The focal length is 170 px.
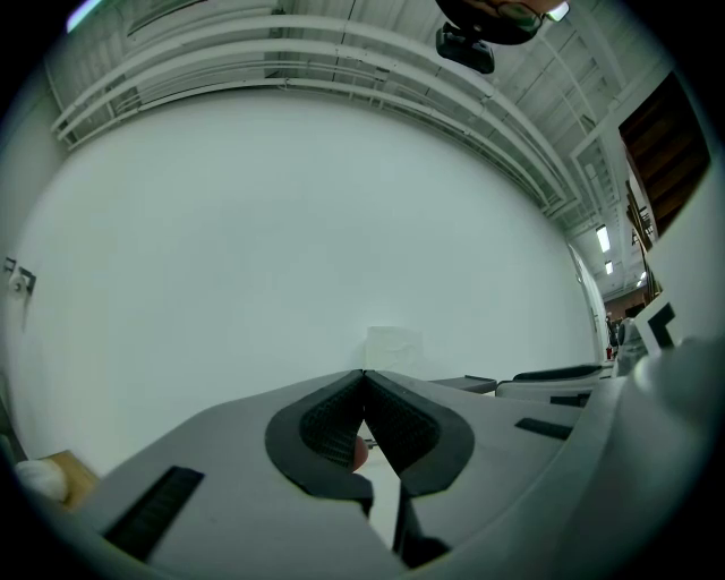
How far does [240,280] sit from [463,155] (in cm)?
155.3

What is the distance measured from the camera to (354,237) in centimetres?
42.2

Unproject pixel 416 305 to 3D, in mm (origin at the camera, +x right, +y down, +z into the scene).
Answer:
(133, 40, 406)

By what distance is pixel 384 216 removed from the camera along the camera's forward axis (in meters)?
0.478

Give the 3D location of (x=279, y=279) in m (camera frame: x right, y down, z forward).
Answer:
(-0.172, -0.021, 0.336)

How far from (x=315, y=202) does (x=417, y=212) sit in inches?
13.01

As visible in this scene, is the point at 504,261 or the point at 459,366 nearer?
the point at 459,366

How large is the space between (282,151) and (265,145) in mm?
84

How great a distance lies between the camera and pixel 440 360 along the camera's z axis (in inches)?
14.74

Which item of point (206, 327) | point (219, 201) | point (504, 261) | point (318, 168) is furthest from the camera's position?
point (504, 261)

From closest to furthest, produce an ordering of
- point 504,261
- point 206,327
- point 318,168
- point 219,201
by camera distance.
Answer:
point 206,327 < point 219,201 < point 318,168 < point 504,261

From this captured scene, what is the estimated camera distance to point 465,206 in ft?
2.154

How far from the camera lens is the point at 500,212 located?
79.1 cm

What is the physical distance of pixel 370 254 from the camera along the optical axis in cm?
41.9

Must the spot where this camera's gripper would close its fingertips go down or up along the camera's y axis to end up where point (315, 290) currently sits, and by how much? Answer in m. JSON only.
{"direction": "up", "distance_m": 0.050}

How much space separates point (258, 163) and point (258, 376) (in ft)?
1.992

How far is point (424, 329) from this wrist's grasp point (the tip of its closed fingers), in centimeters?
31.7

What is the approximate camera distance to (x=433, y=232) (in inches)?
20.44

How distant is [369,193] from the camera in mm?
499

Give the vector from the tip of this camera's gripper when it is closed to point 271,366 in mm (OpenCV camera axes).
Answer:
(-175, 90, 169)

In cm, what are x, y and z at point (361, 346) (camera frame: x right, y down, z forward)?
(0.0, 11.6, 33.7)

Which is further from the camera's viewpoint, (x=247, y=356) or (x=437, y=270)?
(x=437, y=270)

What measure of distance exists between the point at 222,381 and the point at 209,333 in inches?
3.73

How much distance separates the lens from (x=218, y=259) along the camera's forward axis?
30.9 cm

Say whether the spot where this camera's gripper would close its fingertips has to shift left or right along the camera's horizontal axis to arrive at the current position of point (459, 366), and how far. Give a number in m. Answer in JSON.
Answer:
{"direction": "right", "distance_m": 0.242}

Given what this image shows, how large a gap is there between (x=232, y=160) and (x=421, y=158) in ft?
2.719

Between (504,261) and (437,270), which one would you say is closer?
(437,270)
